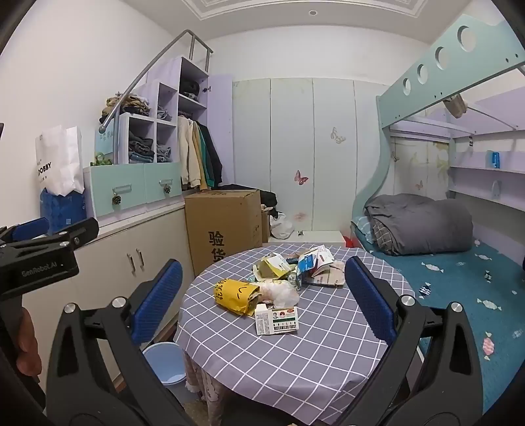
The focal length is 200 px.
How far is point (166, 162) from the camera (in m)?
1.30
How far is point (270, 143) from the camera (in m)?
1.78
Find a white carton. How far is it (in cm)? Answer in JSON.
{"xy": [270, 321], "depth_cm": 30.7}
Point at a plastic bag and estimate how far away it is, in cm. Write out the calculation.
Pixel: (281, 228)
Edges: (270, 215), (289, 236)
Span in pixels = sqrt((289 - 270)^2 + (236 - 215)^2) = 28 px
True span ≈ 23.5 cm
Distance from the camera = focal length * true span / span in pixels = 200 * 23.5 / 28 = 167.9 cm
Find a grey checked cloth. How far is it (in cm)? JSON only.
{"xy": [278, 366], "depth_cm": 22.8}
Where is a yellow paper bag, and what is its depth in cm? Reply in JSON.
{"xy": [238, 296], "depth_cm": 35.1}
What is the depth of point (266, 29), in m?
1.58
